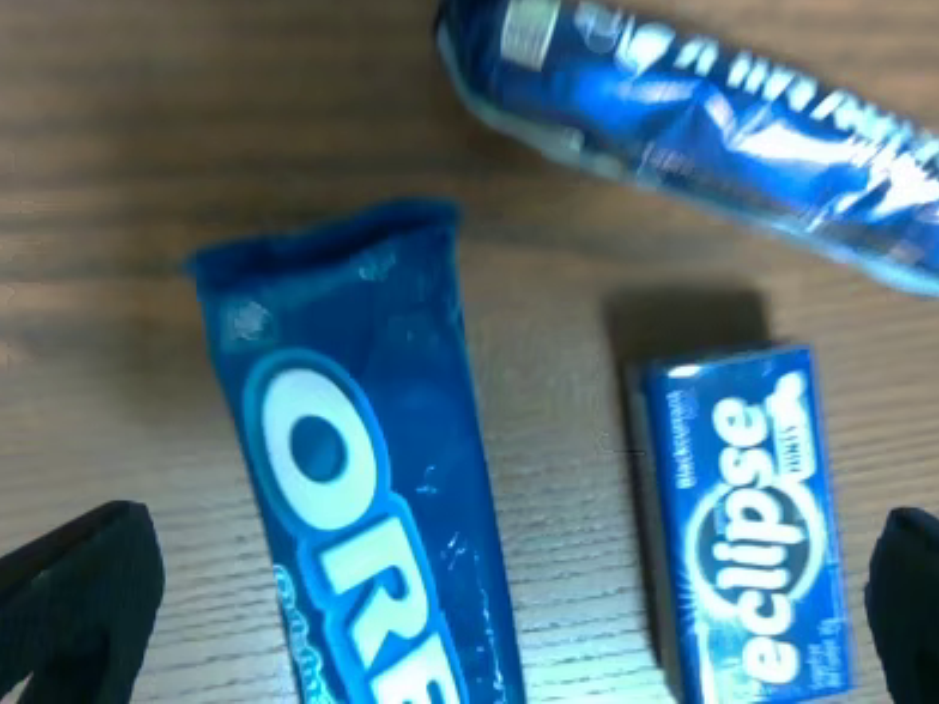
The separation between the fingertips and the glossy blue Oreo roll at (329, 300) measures 6.4 cm.
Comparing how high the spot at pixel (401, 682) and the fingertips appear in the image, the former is lower.
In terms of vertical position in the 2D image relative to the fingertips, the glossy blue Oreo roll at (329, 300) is further up.
